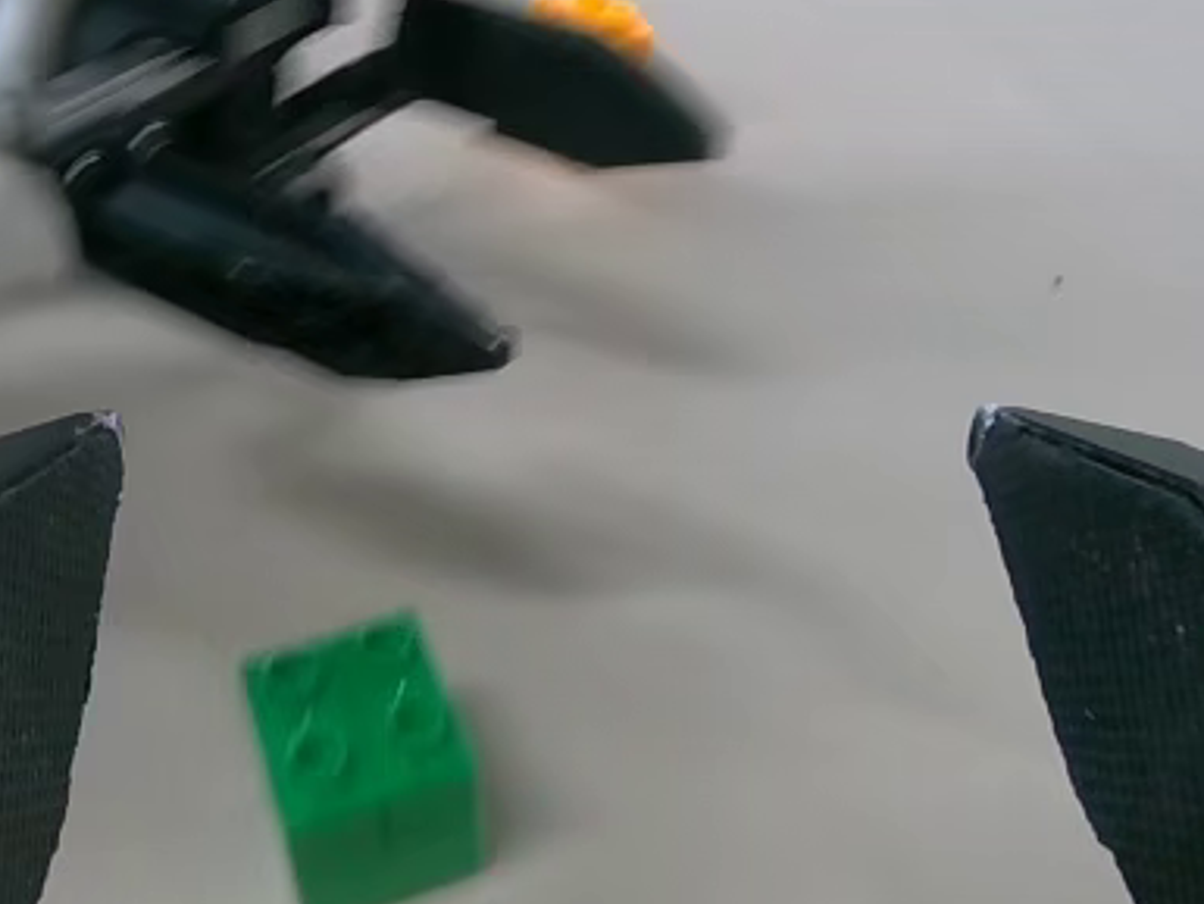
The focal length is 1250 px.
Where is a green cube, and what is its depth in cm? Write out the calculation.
Pixel: (361, 730)
Edge pixels: (332, 635), (407, 897)
Span in the image = sqrt((407 - 332)^2 + (897 - 635)^2) = 273 px
Actual span: about 4.4 cm
Depth = focal length * actual span / span in the image = 1250 * 4.4 / 273 = 20.1 cm
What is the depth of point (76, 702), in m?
0.089
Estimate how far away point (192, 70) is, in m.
0.229
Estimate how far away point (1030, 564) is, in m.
0.093
